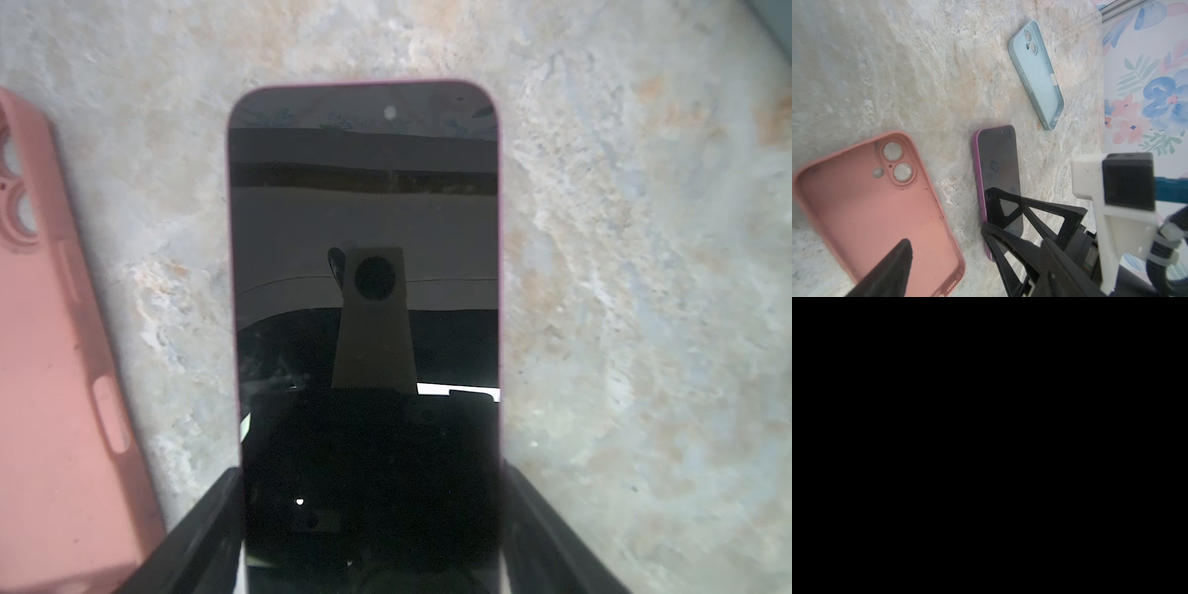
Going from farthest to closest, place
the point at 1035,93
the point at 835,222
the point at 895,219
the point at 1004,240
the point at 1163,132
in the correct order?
the point at 1163,132 → the point at 1035,93 → the point at 1004,240 → the point at 895,219 → the point at 835,222

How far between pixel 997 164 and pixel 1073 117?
0.26 meters

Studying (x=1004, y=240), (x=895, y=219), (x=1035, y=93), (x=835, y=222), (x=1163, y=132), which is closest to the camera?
(x=835, y=222)

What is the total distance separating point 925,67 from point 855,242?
0.14 m

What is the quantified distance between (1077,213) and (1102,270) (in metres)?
0.07

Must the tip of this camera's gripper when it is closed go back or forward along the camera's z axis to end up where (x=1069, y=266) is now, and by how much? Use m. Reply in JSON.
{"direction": "back", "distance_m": 0.020}

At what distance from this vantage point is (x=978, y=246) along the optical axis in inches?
7.49

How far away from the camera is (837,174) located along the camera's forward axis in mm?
104

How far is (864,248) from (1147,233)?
19.7 centimetres

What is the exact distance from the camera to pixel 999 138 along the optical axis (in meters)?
0.20

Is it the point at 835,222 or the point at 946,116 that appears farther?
the point at 946,116

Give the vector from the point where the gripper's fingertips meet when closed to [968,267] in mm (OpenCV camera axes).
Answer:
(-15, 71, 88)

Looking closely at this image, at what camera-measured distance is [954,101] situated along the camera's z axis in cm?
17.0

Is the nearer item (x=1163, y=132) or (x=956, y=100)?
(x=956, y=100)

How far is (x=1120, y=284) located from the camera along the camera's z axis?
5.25 inches

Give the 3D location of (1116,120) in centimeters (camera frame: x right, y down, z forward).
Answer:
(41.2, -8.5, 59.0)

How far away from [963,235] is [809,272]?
0.12 m

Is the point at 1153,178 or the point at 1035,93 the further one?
the point at 1035,93

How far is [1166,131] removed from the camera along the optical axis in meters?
0.51

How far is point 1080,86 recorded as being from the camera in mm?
412

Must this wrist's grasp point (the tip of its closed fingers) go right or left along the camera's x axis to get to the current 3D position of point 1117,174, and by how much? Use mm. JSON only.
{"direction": "right", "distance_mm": 91}

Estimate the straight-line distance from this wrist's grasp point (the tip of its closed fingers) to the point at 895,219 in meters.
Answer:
0.08

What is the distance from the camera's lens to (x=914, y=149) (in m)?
0.14

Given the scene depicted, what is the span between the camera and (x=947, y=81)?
16.4 centimetres

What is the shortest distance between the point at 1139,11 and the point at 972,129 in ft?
2.16

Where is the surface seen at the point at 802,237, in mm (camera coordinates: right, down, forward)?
(-116, 51, 91)

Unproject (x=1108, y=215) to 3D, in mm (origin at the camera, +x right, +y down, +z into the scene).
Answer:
(83, 45, 125)
